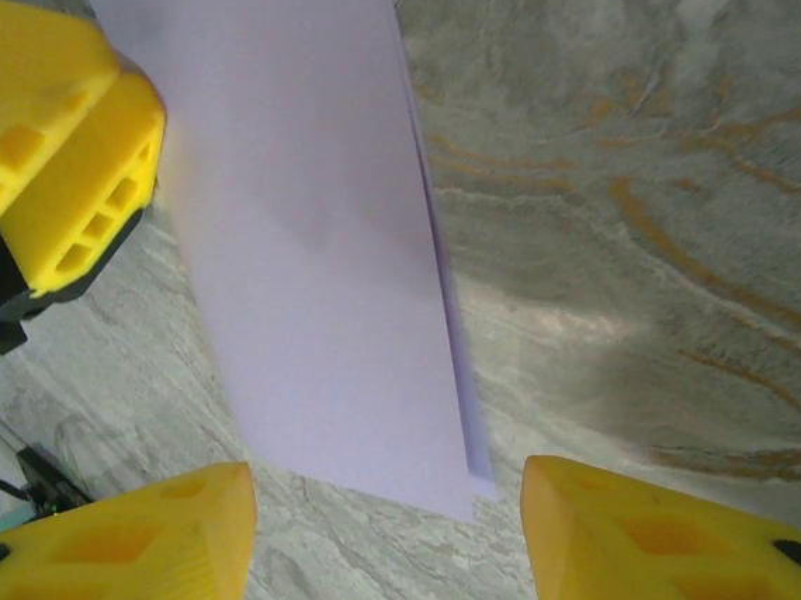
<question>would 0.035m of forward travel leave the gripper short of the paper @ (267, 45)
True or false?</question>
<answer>True</answer>
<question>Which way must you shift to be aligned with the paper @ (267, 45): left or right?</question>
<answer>Left</answer>
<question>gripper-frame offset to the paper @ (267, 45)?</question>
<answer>Left: 0.026m, then up: 0.067m, then forward: 0.060m</answer>
